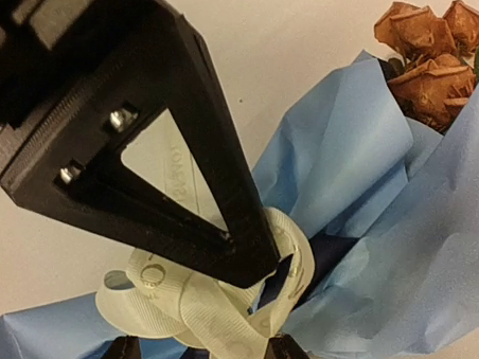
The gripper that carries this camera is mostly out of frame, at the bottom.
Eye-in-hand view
The gripper's remaining advance to be level with the paper located at [463, 233] is 2.6 centimeters.
The alignment correction needed for the paper located at [463, 233] in the end effector's frame is 9.5 centimeters to the right and 1.8 centimeters up.
The lateral shift required before the jaws line up with the ribbon located at [189, 311] is 0.6 centimeters to the left.
